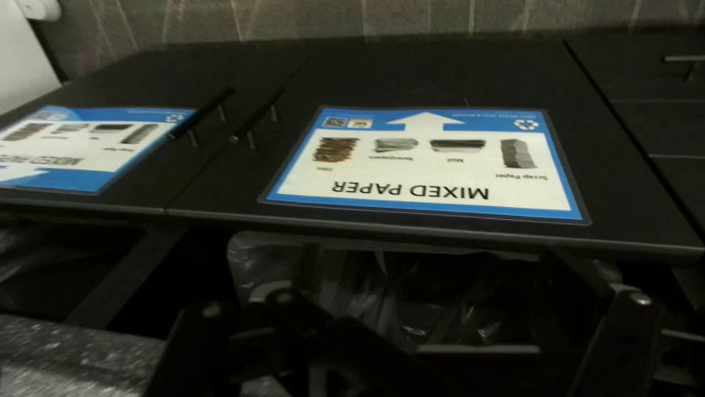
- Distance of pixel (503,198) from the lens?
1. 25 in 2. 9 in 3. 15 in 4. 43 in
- 3. 15 in
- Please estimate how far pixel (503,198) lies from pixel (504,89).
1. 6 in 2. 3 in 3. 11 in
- 3. 11 in
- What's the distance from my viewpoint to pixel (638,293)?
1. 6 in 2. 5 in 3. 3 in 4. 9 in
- 2. 5 in
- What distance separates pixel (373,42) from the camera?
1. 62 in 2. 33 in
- 2. 33 in
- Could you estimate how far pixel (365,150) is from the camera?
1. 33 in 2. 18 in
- 2. 18 in
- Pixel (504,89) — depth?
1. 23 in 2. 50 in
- 1. 23 in
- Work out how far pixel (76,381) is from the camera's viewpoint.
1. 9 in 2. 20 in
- 1. 9 in
